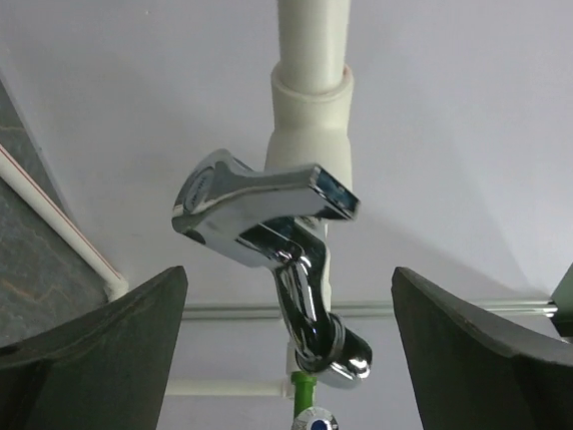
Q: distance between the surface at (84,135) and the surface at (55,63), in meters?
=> Roughly 0.107 m in a straight line.
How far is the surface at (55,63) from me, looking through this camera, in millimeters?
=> About 518 mm.
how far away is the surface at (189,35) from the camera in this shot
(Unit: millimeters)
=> 502 mm or so.
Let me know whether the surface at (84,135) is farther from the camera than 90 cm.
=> No.
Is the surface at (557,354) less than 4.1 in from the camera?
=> Yes.
